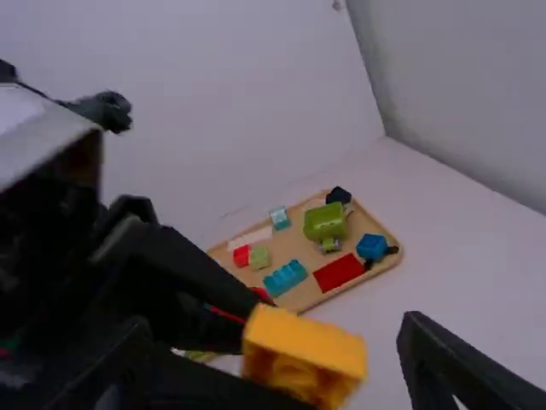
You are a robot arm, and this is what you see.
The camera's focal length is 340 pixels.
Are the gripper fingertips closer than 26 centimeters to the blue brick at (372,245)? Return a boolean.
false
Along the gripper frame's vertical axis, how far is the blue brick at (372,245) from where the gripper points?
down: 17.5 centimeters
